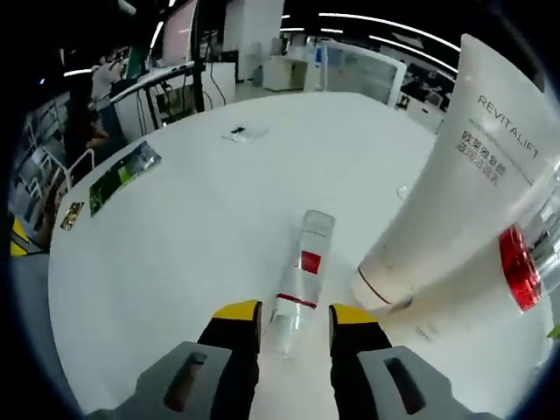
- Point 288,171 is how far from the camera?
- 23.4 cm
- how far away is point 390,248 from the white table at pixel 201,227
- 16.5 cm
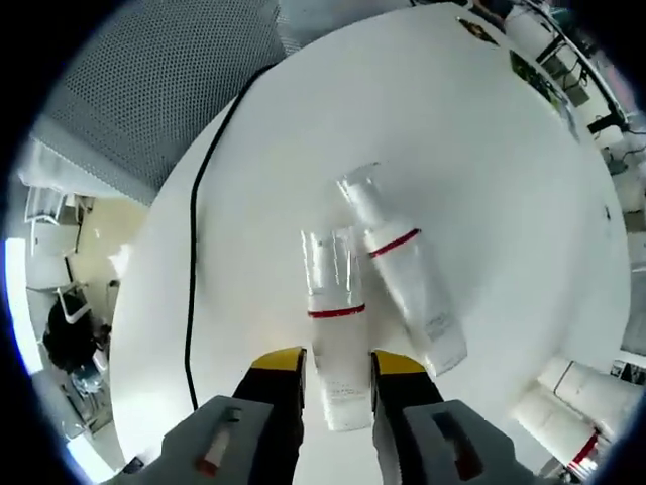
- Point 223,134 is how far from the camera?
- 12.2 cm
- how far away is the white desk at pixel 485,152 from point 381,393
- 17.3 cm
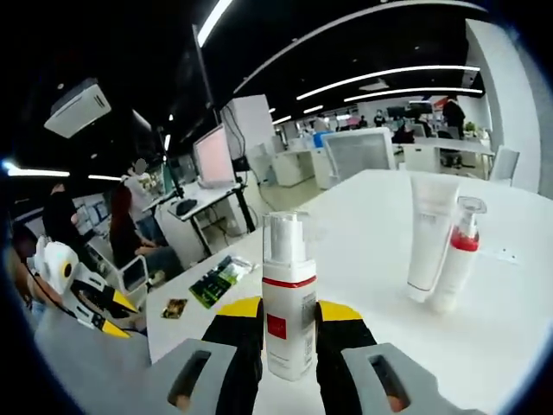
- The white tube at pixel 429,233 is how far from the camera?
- 16.2 cm
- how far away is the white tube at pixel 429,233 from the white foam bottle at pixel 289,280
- 17.5 cm
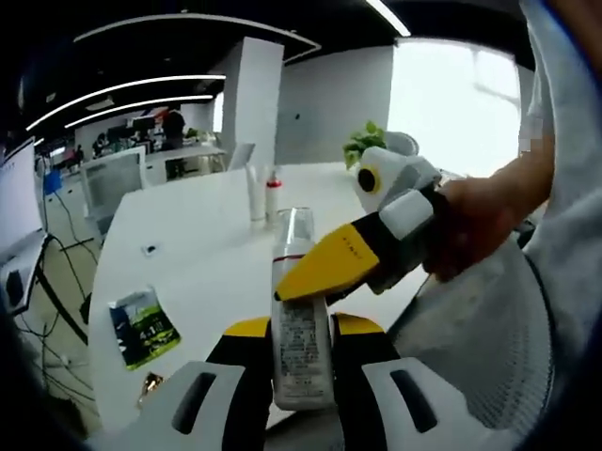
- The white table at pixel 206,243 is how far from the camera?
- 45.4 cm
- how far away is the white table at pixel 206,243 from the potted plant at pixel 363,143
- 100.9 cm
